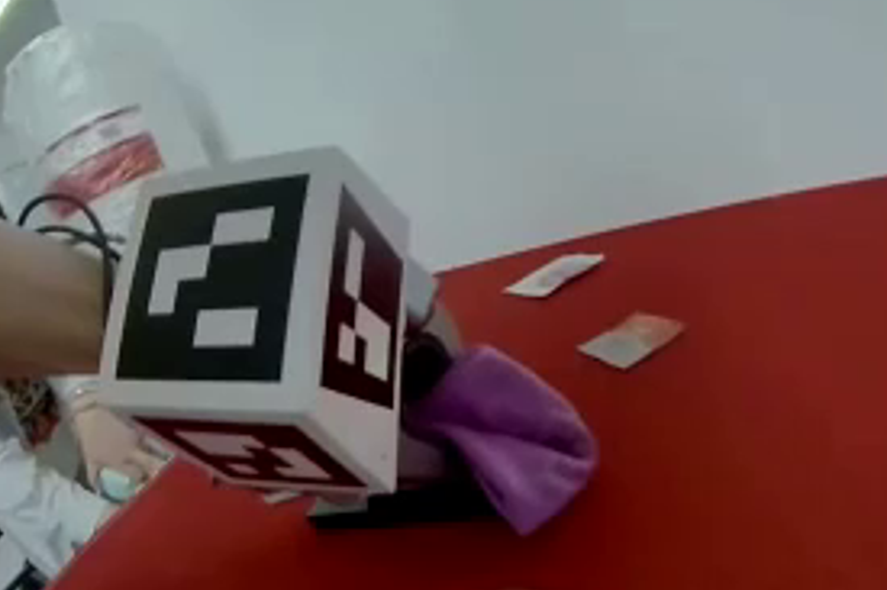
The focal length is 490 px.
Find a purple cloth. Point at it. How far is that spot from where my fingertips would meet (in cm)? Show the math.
Where the fingertips would meet: pixel (450, 584), depth ~ 10.7 cm
Purple cloth: pixel (511, 427), depth ~ 25.1 cm
Forward = object depth - fingertip depth = 25.1 - 10.7 = 14.4 cm
Right of the fingertips ~ 2.3 cm
Down from the fingertips ~ -1.6 cm
Straight-line distance = sqrt(forward**2 + right**2 + down**2) = sqrt(14.4**2 + 2.3**2 + (-1.6)**2) = 14.7 cm
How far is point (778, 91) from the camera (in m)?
0.524
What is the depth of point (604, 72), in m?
0.572
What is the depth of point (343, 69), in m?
0.645
